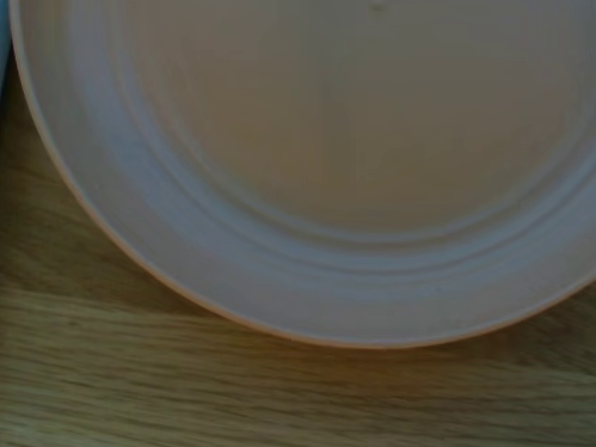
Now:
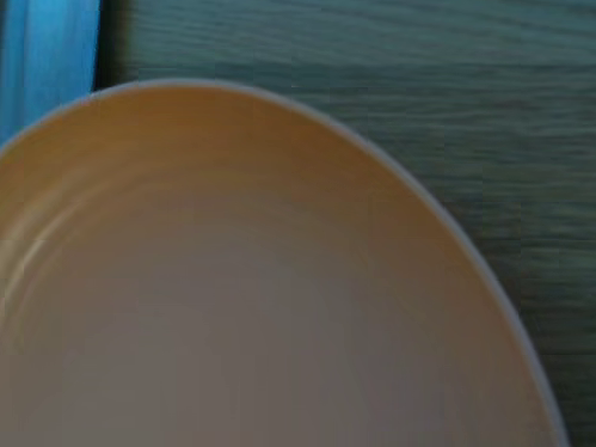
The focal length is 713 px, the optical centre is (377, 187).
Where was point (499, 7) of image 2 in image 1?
out of view
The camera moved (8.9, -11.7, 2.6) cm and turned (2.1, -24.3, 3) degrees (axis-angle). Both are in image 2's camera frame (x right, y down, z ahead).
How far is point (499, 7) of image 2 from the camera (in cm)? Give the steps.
In image 1: out of view, so can't triangulate
Estimated depth: about 19.5 cm
